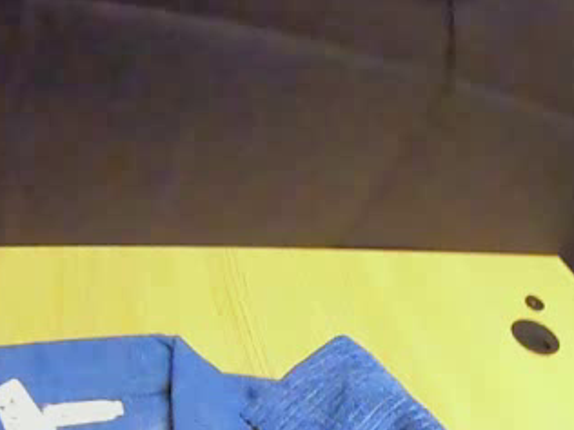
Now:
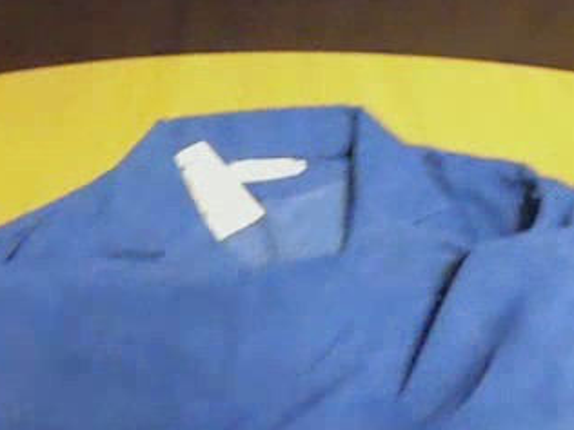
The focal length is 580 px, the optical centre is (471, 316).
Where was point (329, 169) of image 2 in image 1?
[148, 410]
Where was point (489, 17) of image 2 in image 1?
[316, 204]
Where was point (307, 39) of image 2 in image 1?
[126, 232]
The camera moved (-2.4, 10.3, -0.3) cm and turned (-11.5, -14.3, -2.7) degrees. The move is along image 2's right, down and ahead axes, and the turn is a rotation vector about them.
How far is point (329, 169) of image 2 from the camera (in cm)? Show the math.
Match in image 1: (148, 410)
Lens distortion: too large to triangulate
Estimated depth ≈ 38.1 cm
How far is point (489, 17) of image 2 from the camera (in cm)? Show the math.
Match in image 1: (316, 204)
Lens distortion: too large to triangulate
Estimated depth ≈ 47.1 cm
